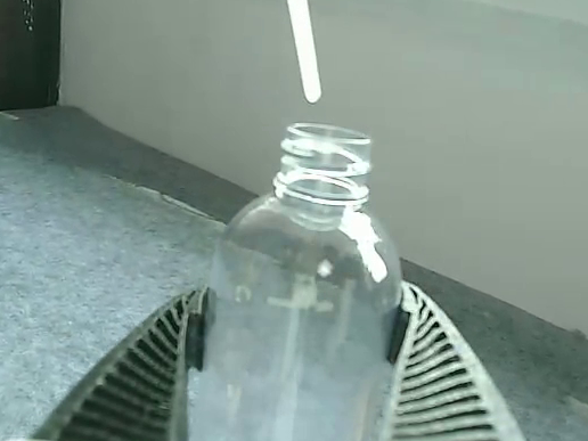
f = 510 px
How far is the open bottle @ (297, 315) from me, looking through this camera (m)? ~0.107 m.
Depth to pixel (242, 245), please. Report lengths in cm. ~11.2 cm.
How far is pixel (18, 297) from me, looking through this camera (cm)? ~35.0 cm.
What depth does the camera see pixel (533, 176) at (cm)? ~42.9 cm.
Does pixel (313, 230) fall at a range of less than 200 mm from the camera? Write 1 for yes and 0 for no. 1
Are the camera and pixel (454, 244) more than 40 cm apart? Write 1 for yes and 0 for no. 1
